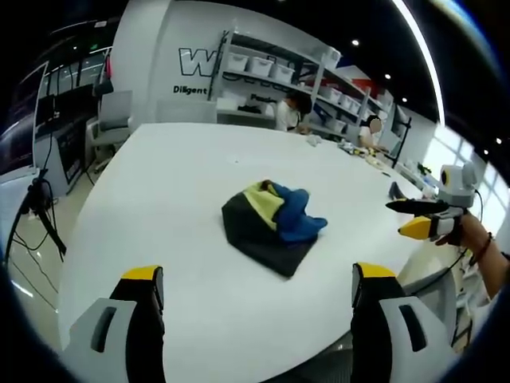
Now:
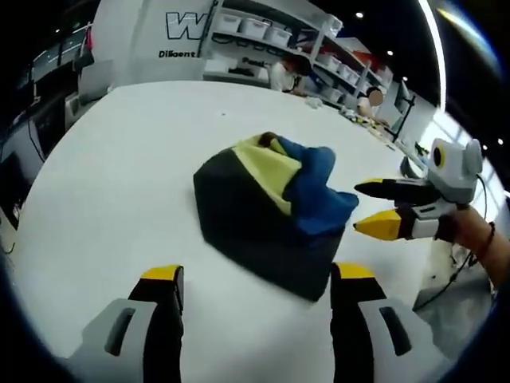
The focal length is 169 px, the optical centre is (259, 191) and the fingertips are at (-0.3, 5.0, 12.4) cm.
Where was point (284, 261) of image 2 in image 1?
[272, 254]
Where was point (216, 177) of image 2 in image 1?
[235, 210]
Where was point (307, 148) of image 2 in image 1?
[289, 191]
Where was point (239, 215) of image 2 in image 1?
[248, 230]
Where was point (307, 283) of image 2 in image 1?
[285, 267]
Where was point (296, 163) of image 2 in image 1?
[280, 200]
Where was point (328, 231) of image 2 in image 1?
[300, 240]
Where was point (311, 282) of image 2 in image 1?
[288, 266]
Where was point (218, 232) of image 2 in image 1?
[236, 239]
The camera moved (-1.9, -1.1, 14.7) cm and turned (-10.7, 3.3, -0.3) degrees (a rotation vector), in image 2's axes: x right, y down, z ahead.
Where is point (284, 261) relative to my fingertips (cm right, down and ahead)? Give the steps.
Same point in image 1: (272, 254)
Lens distortion: small
Without the rotation = (272, 254) rotated by (10.7, -3.3, 0.3) degrees = (262, 220)
Shift in y = 220 - 261 = -41 px
Pixels from centre = 220 - 191 = 29 px
Depth = (focal length × move down - pixels from centre × move ahead) / shift = (169 × (-1.1) - 29 × 14.7) / (-41) = (-185.9 - 426.3) / (-41) = -612.2 / (-41) = 14.9 cm
Right of the camera ≈ 2.4 cm
Down from the camera ≈ 6.6 cm
From the fingertips = (right, down, depth) - fingertips = (2.4, 6.6, 14.9) - (-0.3, 5.0, 12.4) = (2.7, 1.6, 2.5) cm
Between the fingers? no
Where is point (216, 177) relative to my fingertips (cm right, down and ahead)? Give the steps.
Same point in image 1: (235, 210)
Lens distortion: small
Without the rotation = (235, 210) rotated by (10.7, -3.3, 0.3) degrees = (225, 178)
Shift in x = 225 - 216 = 9 px, too small to triangulate
Depth ≈ 17.5 cm
Right of the camera = (x - centre x) × depth / focal length = (216 - 259) × 17.5 / 169 = -4.5 cm
Down from the camera = (y - centre y) × depth / focal length = (177 - 191) × 17.5 / 169 = -1.4 cm
From the fingertips = (right, down, depth) - fingertips = (-4.5, -1.4, 17.5) - (-0.3, 5.0, 12.4) = (-4.2, -6.4, 5.1) cm
Between the fingers? no
